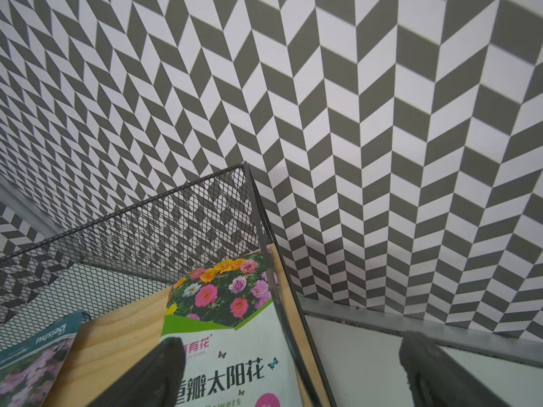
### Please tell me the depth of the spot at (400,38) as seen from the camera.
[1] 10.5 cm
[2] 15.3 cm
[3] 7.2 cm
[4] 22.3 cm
2

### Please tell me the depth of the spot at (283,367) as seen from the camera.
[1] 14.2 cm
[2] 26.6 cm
1

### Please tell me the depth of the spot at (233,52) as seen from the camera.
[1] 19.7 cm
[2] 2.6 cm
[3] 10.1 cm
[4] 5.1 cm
1

